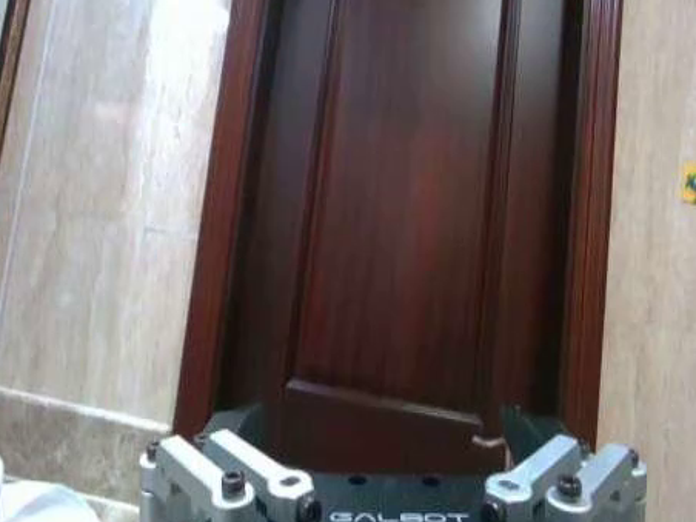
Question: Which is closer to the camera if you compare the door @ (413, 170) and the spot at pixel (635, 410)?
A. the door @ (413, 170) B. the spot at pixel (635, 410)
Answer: B

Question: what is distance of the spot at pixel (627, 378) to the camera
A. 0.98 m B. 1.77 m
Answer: A

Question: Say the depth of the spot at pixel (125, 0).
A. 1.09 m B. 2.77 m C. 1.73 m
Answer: A

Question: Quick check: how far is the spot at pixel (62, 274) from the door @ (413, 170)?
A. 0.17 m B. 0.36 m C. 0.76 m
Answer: C

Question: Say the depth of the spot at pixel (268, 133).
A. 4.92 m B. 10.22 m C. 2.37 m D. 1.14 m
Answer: D

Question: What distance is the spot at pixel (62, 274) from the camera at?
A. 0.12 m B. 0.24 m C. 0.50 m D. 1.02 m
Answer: D

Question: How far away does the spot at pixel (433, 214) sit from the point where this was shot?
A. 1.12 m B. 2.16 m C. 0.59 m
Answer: A

